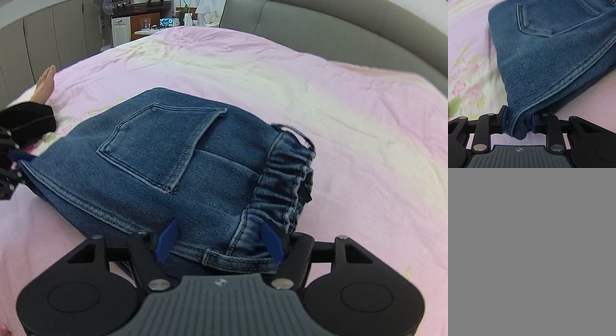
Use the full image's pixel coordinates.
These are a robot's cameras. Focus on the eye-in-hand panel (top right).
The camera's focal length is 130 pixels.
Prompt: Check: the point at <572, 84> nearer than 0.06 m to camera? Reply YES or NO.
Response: NO

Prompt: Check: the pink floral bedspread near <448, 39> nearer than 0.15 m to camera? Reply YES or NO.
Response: NO

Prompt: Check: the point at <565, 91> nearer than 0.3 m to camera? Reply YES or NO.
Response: YES

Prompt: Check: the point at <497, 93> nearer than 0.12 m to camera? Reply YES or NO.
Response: NO

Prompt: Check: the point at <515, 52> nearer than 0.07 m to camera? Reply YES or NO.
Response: NO

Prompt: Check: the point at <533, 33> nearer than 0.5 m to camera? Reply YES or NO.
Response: YES

